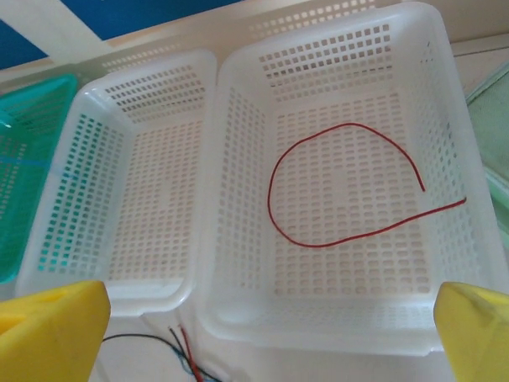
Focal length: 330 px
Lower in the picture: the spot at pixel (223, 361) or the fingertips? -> the spot at pixel (223, 361)
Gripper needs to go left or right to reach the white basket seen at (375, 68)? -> right
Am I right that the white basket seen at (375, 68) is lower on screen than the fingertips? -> no
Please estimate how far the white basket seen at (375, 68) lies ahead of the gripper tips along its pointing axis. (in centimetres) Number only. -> 38.0
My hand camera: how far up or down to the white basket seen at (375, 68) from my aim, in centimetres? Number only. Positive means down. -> -0.9
